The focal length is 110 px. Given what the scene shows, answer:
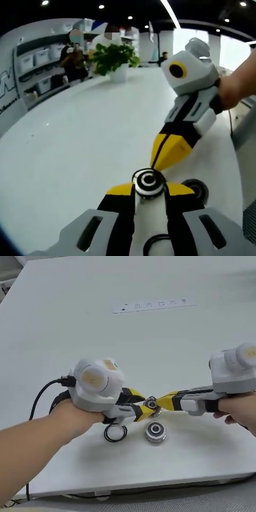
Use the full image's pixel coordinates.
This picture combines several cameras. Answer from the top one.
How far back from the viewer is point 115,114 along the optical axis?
1.095ft

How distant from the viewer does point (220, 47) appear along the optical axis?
2.586 m

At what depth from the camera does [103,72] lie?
0.696 metres

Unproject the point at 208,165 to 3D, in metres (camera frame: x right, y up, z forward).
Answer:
(0.131, -0.063, 0.147)

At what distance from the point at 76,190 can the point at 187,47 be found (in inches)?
10.87

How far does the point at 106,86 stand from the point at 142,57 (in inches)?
180.62

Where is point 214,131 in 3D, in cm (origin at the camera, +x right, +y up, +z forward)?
(20.0, -0.8, 20.8)

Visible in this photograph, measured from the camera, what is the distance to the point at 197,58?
0.113 metres

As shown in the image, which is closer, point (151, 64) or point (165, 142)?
point (165, 142)

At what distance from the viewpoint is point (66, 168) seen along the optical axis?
187mm

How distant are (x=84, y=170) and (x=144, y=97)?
344 millimetres

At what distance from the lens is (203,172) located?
0.138m

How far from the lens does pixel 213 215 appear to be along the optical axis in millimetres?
38

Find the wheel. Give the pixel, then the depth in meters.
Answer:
(149,183), 0.120 meters

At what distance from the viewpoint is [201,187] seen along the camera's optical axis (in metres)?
0.104

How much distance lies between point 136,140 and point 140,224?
0.507 ft

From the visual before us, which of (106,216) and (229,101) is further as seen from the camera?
(229,101)

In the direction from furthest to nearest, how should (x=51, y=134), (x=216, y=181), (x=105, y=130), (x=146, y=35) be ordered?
(x=146, y=35)
(x=51, y=134)
(x=105, y=130)
(x=216, y=181)
